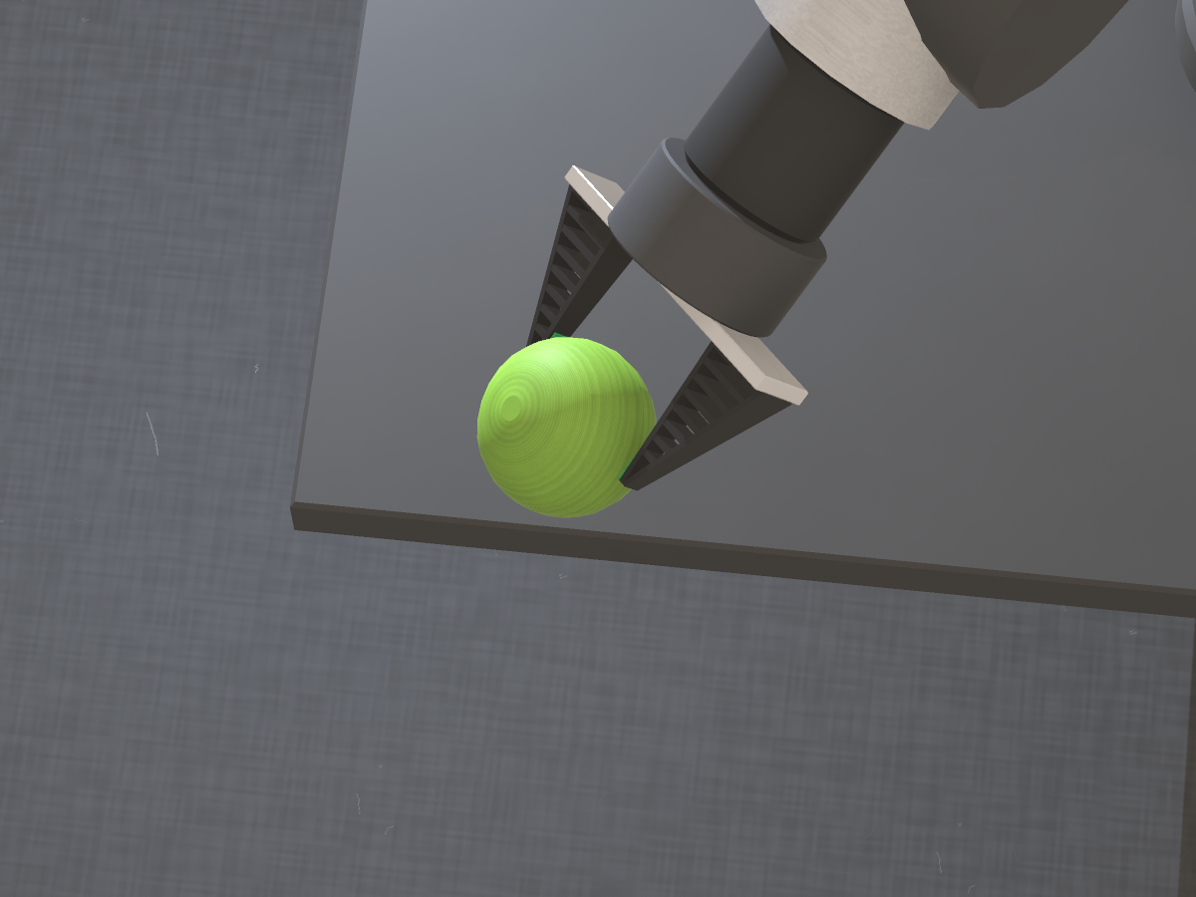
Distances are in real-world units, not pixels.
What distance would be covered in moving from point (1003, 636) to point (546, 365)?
1325 mm

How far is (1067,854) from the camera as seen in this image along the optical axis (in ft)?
9.149

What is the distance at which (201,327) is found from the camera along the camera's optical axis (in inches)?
115.41

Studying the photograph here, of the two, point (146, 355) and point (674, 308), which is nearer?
point (674, 308)

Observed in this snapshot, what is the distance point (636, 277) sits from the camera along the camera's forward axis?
1.899 metres

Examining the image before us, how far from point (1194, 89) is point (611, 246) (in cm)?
43.2

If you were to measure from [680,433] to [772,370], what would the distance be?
0.042 meters

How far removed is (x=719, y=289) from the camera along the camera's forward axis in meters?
1.527

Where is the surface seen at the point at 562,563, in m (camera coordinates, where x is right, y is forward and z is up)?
(-0.023, 2.866, -0.073)

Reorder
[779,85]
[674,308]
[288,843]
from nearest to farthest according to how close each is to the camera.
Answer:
[779,85], [674,308], [288,843]

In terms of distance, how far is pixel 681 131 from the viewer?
6.314 ft

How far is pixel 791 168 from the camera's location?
1.520 m

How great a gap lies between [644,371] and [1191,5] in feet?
0.921

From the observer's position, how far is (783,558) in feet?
6.087

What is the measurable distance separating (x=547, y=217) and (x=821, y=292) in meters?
0.121

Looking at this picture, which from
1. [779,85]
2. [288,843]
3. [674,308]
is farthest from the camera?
[288,843]

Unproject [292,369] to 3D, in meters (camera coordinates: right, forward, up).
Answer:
(-0.198, 2.919, 0.051)

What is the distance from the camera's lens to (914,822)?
2.798 metres

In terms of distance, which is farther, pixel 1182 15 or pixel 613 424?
pixel 1182 15

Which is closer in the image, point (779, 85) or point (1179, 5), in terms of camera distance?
point (779, 85)

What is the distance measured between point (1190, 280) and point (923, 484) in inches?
5.81

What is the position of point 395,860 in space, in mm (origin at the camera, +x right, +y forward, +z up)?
(-126, 2792, -256)

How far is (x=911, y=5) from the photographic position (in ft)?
4.889
